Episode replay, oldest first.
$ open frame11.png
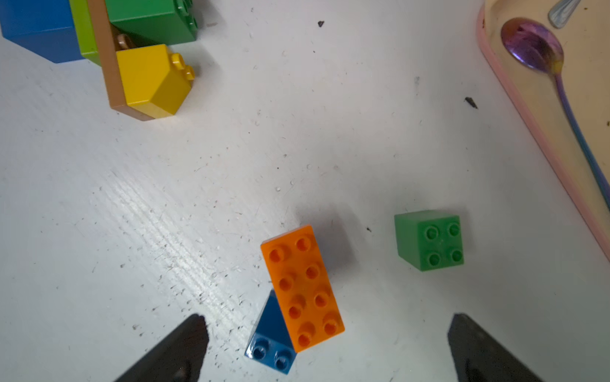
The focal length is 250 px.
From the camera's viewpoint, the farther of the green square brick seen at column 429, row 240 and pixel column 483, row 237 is pixel column 483, row 237.
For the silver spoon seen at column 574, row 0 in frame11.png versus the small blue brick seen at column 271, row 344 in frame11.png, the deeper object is the silver spoon.
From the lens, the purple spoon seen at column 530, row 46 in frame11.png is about 188 mm away.
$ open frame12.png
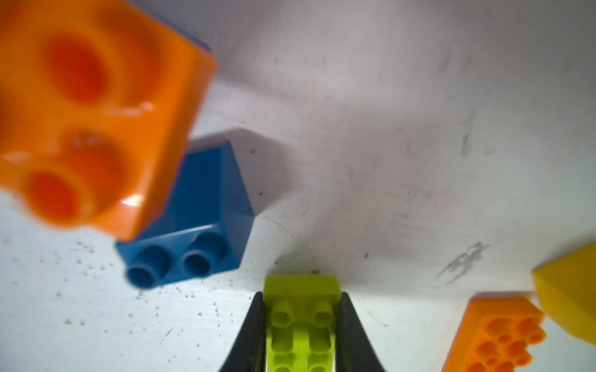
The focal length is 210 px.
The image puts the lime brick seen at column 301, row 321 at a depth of 86 mm.
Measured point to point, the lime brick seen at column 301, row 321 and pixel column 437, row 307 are 81 mm apart.
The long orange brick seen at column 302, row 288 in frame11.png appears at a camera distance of 149 mm.
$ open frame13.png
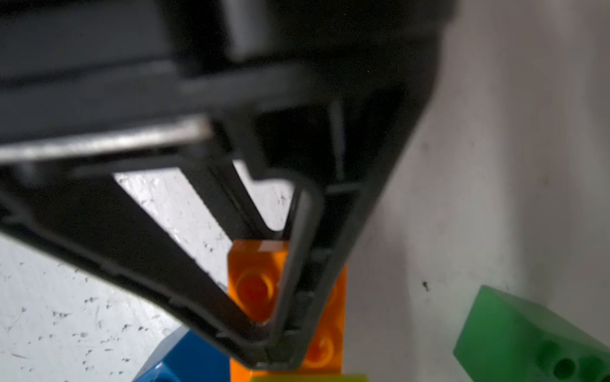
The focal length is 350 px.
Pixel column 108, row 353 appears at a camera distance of 144 mm.
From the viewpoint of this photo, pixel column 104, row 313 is 142 mm away.
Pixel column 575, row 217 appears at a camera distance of 141 mm.
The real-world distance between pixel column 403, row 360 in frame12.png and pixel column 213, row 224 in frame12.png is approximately 146 mm.
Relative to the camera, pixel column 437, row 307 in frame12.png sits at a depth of 114 mm.
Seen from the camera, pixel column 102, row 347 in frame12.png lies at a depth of 113 mm.
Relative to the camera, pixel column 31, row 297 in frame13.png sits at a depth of 141 mm.
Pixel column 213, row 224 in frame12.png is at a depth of 57 mm.
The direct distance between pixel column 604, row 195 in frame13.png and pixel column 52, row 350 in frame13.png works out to 236 mm.
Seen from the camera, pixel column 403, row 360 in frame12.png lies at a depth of 129 mm.
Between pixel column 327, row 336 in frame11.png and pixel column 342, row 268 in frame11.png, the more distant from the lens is pixel column 342, row 268 in frame11.png.
